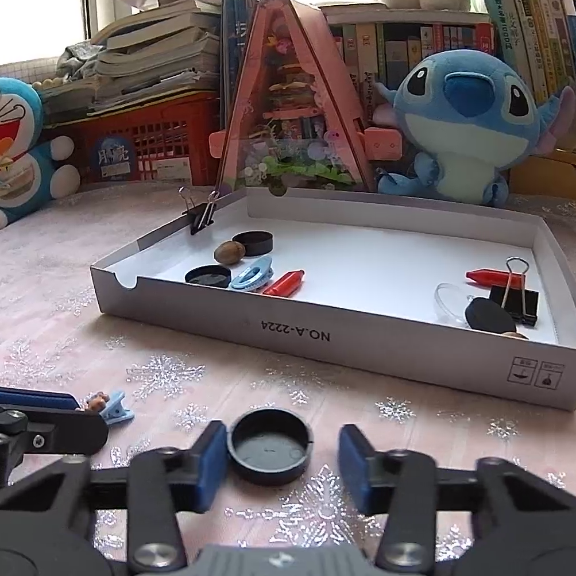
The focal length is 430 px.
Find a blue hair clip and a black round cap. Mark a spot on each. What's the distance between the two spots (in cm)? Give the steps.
Blue hair clip: at (257, 273), depth ~ 29.5 cm
Black round cap: at (270, 444), depth ~ 15.7 cm
Offset across the image ~ 8.3 cm
Depth offset = 29.5 - 15.7 = 13.8 cm
Straight-line distance = sqrt(offset across the image**2 + depth offset**2) = sqrt(8.3**2 + 13.8**2) = 16.1 cm
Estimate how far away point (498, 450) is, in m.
0.163
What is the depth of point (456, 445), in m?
0.169
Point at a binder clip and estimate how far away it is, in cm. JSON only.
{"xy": [522, 301], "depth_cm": 24.2}
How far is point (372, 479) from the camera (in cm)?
9.4
